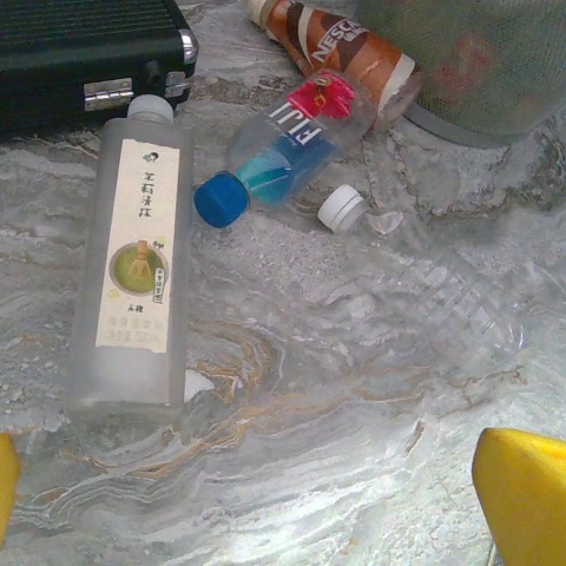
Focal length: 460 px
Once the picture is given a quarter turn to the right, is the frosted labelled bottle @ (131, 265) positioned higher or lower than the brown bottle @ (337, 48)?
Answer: higher
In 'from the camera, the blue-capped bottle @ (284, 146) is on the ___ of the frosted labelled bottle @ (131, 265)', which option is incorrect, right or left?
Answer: left
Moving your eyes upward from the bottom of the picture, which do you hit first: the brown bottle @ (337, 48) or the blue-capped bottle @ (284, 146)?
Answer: the blue-capped bottle
